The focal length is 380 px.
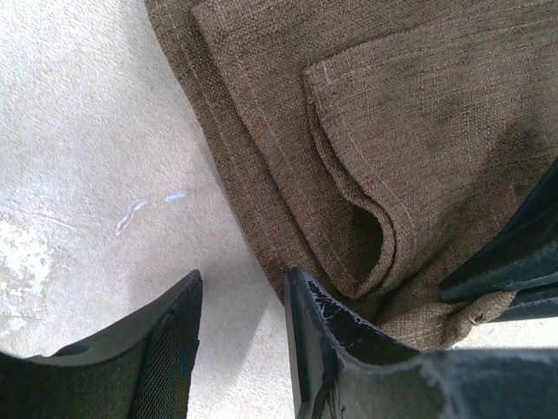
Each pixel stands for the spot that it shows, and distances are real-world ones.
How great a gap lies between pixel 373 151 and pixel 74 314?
0.130 m

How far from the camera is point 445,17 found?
14.3cm

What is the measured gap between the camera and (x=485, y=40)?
0.484 feet

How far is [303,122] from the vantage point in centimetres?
14.1

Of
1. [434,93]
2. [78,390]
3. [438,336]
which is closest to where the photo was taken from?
[78,390]

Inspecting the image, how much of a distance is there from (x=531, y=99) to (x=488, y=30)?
33mm

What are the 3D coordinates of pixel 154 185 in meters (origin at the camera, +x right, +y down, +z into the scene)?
(-0.047, -0.009, 0.140)

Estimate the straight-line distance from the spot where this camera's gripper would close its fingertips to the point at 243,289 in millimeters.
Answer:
11

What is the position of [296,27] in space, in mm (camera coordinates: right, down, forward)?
(6, -64, 132)

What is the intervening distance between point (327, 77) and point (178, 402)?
0.377 feet

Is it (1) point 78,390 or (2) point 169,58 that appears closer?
(1) point 78,390

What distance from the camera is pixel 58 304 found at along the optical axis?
0.140 meters

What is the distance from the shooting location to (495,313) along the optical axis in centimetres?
11.3

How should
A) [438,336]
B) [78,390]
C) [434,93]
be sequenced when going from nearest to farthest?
[78,390]
[438,336]
[434,93]

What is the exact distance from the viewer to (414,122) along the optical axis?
0.482 ft

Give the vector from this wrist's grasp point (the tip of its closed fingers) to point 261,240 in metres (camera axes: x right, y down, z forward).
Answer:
(0.005, -0.014, 0.001)

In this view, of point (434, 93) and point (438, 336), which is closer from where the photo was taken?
point (438, 336)

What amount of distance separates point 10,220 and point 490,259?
0.164 meters

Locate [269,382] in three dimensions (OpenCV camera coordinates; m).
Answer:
(-0.004, 0.077, 0.166)

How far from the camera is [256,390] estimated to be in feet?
0.542

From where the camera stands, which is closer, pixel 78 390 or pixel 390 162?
pixel 78 390

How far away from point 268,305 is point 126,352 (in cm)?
9.3

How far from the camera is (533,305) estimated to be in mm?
107

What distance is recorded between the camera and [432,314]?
0.126 m

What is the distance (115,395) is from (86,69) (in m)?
0.112

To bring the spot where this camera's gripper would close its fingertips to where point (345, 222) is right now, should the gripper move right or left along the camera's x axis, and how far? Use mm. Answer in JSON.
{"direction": "right", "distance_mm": 38}

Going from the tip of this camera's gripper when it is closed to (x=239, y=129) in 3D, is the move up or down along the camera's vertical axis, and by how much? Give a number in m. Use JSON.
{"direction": "up", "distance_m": 0.056}
